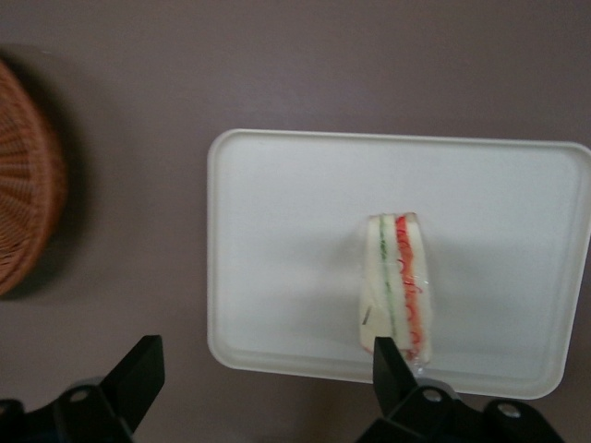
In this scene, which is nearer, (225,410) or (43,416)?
(43,416)

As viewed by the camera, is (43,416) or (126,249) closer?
(43,416)

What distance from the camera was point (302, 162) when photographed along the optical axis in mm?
369

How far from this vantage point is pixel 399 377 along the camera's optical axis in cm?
11.4

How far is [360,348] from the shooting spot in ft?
1.30

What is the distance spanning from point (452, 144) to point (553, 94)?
0.10 meters

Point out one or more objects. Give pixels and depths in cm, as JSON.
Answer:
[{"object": "tray", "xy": [278, 259], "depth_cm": 39.0}, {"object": "basket", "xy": [23, 185], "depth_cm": 39.5}]

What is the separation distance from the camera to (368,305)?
1.101ft

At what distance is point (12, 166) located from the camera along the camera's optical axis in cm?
39.3

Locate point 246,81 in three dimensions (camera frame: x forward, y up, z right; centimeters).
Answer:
(36.4, 14.7, -5.3)

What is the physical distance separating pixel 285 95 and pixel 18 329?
0.43 meters

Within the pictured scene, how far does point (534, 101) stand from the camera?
0.34m

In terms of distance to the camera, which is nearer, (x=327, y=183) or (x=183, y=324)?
(x=327, y=183)

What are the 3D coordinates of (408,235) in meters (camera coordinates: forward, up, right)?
(0.350, -0.009, 0.108)

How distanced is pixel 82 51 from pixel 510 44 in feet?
1.40

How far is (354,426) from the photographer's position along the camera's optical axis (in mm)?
415

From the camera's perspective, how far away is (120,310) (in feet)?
1.39

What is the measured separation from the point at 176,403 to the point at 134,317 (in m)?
0.12
